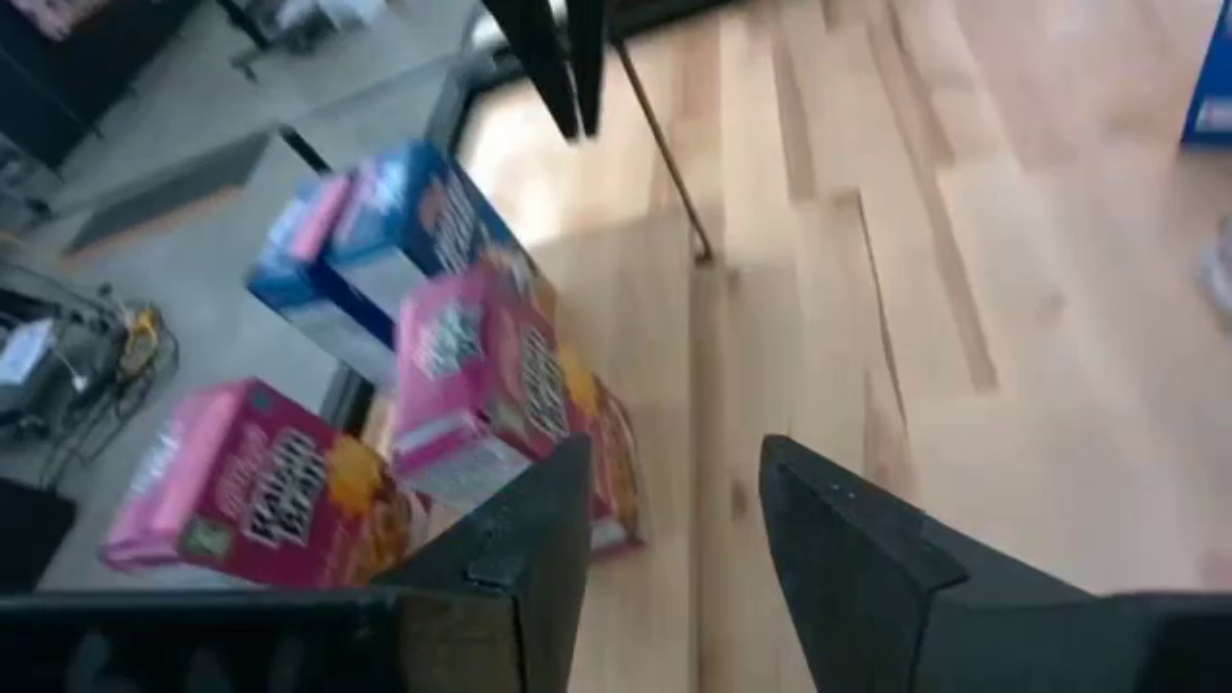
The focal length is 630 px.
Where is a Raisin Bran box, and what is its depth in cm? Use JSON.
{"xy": [266, 501], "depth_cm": 24.3}
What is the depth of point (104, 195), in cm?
388.4
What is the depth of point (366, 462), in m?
0.30
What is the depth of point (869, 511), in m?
0.07
